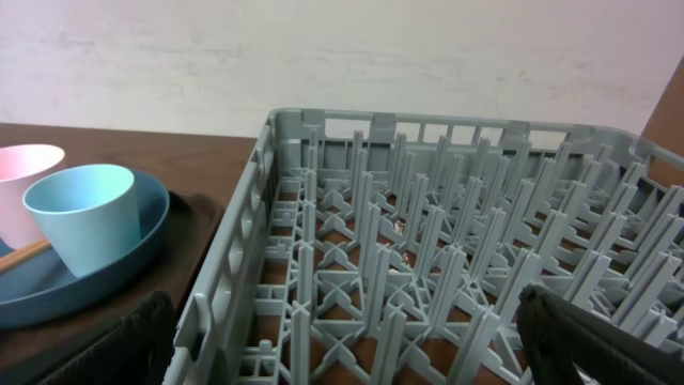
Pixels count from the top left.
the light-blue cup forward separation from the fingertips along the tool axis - 15.9 cm.
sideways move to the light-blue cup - 19.3 cm to the left.
